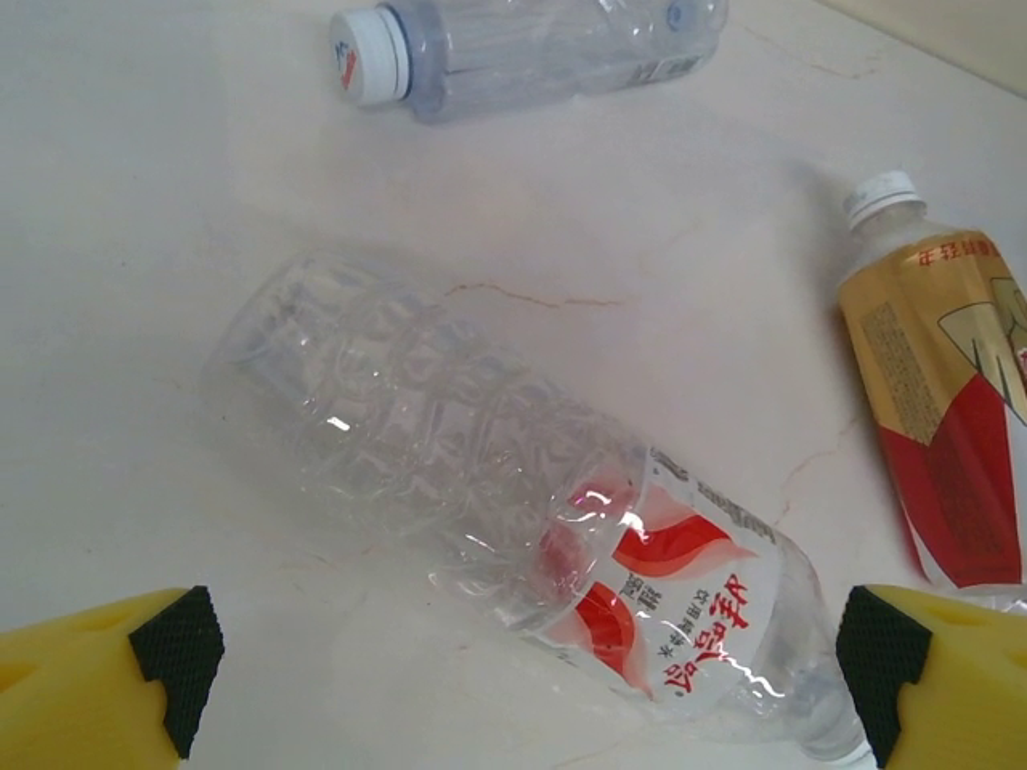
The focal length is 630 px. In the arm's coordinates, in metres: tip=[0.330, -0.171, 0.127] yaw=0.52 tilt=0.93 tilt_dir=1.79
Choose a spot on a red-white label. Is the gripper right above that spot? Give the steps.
Red-white label: pixel (682, 589)
Where the gripper would land: (390, 644)
Offset right in the picture: about 0.061 m
Offset up in the picture: about 0.011 m
Picture right, in the arm's axes = (cos(yaw), sin(yaw)) = (cos(0.52), sin(0.52)) = (0.868, 0.497)
Picture up, in the arm's axes = (-sin(yaw), cos(yaw)) = (-0.497, 0.868)
Move = offset right * picture right + offset up * picture up = 0.061 * (0.868, 0.497) + 0.011 * (-0.497, 0.868) = (0.047, 0.040) m
Goal = tip + move = (0.330, -0.171) + (0.047, 0.040) = (0.377, -0.131) m
Length of the move = sqrt(0.047^2 + 0.040^2) = 0.062 m
Lined up (within 0.02 m)? 0.062 >= 0.02, so no
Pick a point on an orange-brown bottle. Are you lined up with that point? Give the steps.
Orange-brown bottle: pixel (945, 419)
Where the gripper would land: (390, 644)
Offset right in the picture: about 0.200 m
Offset up in the picture: about 0.079 m
Picture right, in the arm's axes = (cos(yaw), sin(yaw)) = (cos(0.52), sin(0.52)) = (0.868, 0.497)
Picture up, in the arm's axes = (-sin(yaw), cos(yaw)) = (-0.497, 0.868)
Move = offset right * picture right + offset up * picture up = 0.200 * (0.868, 0.497) + 0.079 * (-0.497, 0.868) = (0.134, 0.168) m
Goal = tip + move = (0.330, -0.171) + (0.134, 0.168) = (0.464, -0.003) m
Length of the move = sqrt(0.134^2 + 0.168^2) = 0.215 m
Lined up (within 0.02 m)? 0.215 >= 0.02, so no
